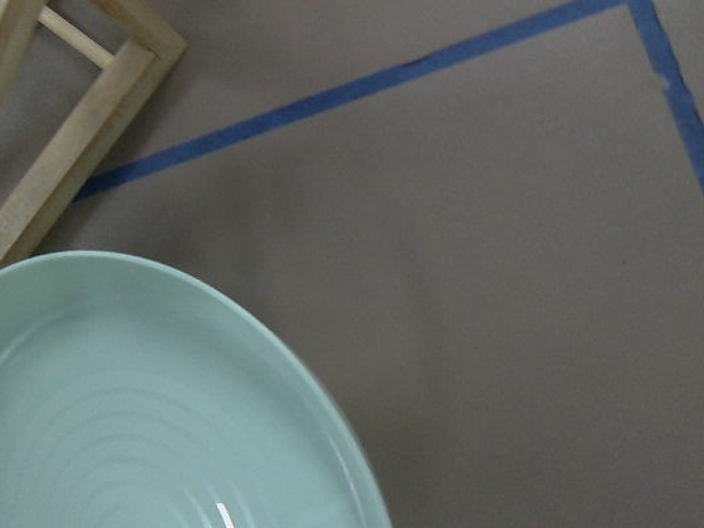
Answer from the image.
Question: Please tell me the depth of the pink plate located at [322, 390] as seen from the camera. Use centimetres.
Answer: I can't answer that: there isn't a pink plate in the photo.

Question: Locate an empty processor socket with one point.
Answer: I don't see an empty processor socket.

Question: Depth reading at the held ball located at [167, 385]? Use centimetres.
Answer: I don't see any held ball in this image.

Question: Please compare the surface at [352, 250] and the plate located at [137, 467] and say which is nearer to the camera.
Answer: The plate located at [137, 467]

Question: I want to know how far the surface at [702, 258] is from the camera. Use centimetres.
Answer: 23.9 centimeters

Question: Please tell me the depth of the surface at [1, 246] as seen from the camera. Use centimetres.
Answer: 32.5 centimeters

